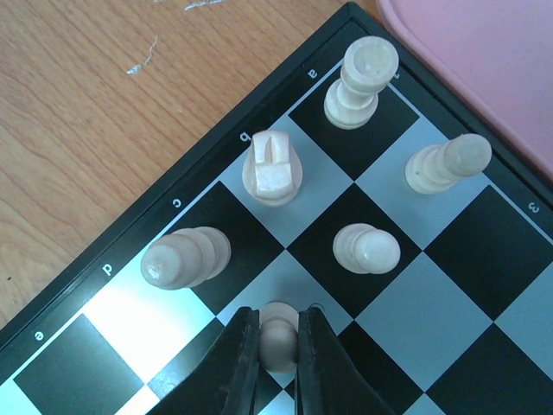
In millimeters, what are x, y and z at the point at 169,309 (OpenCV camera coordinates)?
(-35, 34, 111)

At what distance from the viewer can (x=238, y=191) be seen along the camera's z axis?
0.370 feet

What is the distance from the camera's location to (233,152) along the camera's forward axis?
0.114m

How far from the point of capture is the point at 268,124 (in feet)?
0.375

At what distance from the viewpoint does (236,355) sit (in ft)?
0.213

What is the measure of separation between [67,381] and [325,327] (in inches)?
3.59

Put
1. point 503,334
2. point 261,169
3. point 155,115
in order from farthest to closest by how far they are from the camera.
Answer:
point 155,115, point 503,334, point 261,169

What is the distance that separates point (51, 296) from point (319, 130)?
0.347 ft

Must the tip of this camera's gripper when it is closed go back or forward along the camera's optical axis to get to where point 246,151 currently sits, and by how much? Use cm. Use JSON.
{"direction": "forward", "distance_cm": 1.8}

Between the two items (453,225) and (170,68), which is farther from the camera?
(170,68)

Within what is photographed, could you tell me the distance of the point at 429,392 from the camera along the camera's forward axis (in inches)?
4.19

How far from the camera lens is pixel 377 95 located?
107 mm

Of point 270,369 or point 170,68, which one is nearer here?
point 270,369

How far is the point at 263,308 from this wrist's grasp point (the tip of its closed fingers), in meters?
0.013

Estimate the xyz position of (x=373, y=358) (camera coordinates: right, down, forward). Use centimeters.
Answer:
(3.1, 4.8, 10.8)

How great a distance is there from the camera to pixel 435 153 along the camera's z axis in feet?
0.323

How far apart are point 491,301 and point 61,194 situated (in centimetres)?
16.0

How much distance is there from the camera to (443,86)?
11.4 centimetres

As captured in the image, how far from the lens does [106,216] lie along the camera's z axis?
13.1cm

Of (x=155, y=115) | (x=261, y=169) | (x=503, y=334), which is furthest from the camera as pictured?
(x=155, y=115)

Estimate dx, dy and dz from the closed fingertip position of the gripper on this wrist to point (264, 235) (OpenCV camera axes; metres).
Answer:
(-0.005, -0.024, 0.016)

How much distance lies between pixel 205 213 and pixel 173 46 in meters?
0.073

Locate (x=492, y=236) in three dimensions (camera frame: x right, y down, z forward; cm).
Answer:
(7.0, 1.0, 10.9)

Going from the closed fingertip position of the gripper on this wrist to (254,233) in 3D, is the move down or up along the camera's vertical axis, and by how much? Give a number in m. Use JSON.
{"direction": "up", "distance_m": 0.025}

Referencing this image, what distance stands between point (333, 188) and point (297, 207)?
0.014 m

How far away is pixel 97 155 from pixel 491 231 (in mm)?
146

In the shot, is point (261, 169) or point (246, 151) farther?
point (246, 151)
